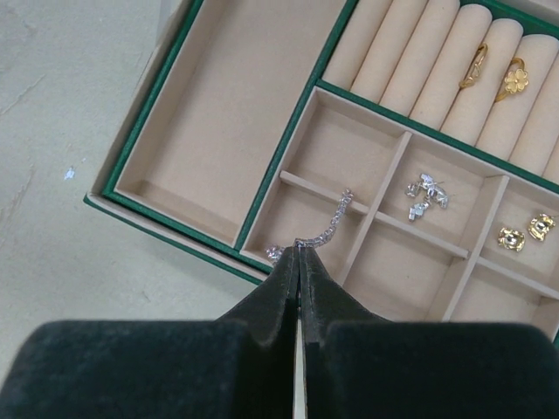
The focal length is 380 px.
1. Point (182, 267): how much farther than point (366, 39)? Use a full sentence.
The distance from the camera to point (182, 267) exceeds that to point (366, 39) by 59 mm.
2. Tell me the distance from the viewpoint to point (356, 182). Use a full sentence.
Point (356, 182) is at a depth of 183 mm.
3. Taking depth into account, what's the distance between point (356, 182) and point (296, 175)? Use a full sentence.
Point (356, 182) and point (296, 175) are 29 mm apart.
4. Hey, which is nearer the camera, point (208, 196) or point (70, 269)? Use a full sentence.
Of point (208, 196) and point (70, 269), the camera is closer to point (208, 196).
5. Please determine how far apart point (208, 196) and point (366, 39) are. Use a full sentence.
Measured in 3D, the distance from point (208, 196) to point (366, 39) is 106 mm.
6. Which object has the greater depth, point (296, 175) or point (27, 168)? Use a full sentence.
Between point (27, 168) and point (296, 175), the one that lies farther from the camera is point (27, 168).
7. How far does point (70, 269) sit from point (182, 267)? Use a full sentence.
Taking depth into account, point (182, 267) and point (70, 269) are 70 mm apart.
